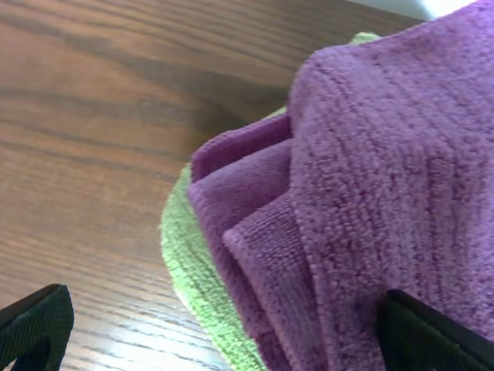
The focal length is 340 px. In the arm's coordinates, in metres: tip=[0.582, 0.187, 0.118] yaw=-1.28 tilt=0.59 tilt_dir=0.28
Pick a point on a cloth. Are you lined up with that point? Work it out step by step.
Cloth: pixel (388, 197)
Where the gripper would land: (219, 284)
Error right in the image ≈ 0.048 m
Error up in the image ≈ 0.031 m
Image right, in the arm's axes = (cos(yaw), sin(yaw)) = (cos(-1.28), sin(-1.28)) = (0.287, -0.958)
Image up, in the arm's axes = (-sin(yaw), cos(yaw)) = (0.958, 0.287)
Move = error right × image right + error up × image up = 0.048 × (0.287, -0.958) + 0.031 × (0.958, 0.287) = (0.043, -0.037) m
New position = tip + move = (0.582, 0.187) + (0.043, -0.037) = (0.625, 0.150) m
Distance to move = √(0.043² + (-0.037)²) = 0.057 m
Lined up (within 0.02 m)? 0.057 ≥ 0.02, so no
